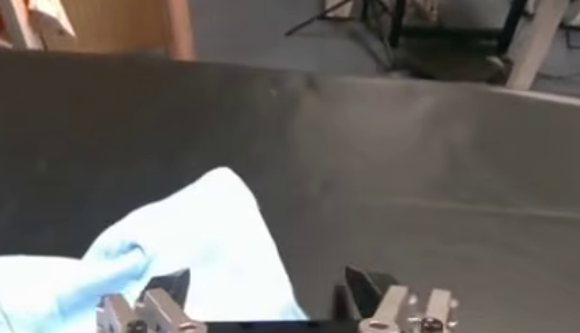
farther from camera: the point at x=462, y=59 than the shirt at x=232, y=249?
Yes.
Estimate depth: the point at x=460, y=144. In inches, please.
It's roughly 12.5 inches from the lens.
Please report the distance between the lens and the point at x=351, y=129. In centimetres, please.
It's roughly 32.5 centimetres from the lens.
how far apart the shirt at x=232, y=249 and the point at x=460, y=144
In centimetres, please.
About 17.5 centimetres apart.
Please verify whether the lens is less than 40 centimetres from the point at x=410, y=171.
Yes.
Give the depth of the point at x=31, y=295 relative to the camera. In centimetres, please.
Its depth is about 22.4 centimetres.
